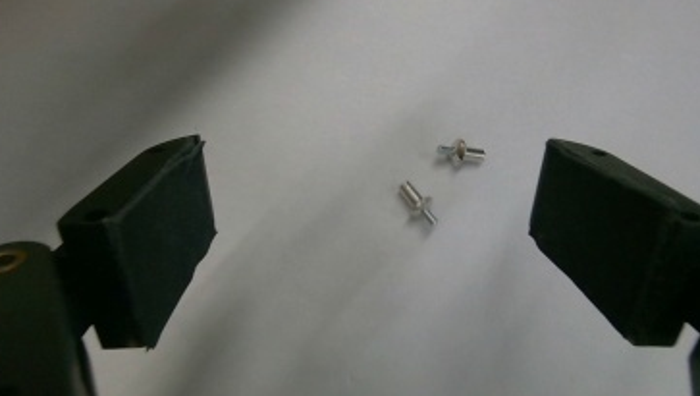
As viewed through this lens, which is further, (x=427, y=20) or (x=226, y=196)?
(x=427, y=20)

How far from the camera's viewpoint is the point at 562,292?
139 millimetres

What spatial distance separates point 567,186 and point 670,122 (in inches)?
4.14

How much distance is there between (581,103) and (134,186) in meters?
0.155

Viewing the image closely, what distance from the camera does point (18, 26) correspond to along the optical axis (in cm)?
14.6

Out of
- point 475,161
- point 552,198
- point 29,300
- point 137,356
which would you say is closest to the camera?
point 29,300

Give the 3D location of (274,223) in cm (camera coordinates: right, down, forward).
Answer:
(-2.5, 0.8, 13.6)

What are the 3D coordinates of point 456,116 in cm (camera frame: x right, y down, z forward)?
(3.8, -2.9, 15.2)

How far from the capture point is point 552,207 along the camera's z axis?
0.315 ft

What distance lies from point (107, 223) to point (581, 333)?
14.0cm

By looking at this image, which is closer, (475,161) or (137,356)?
(137,356)

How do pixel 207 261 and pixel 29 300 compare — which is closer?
pixel 29 300

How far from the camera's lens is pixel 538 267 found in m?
0.140

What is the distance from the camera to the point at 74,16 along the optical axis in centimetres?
14.9

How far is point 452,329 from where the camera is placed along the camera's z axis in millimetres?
133

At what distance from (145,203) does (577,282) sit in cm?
8.8

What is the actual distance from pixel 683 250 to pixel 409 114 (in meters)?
0.097

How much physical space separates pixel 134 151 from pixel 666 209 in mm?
143

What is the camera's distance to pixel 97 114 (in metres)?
0.141

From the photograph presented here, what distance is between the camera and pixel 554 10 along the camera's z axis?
6.60 inches

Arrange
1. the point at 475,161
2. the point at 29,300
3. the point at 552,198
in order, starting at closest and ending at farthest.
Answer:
the point at 29,300, the point at 552,198, the point at 475,161

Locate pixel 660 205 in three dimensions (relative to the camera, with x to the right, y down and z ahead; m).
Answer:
(0.052, 0.001, 0.069)

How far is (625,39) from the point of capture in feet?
0.549
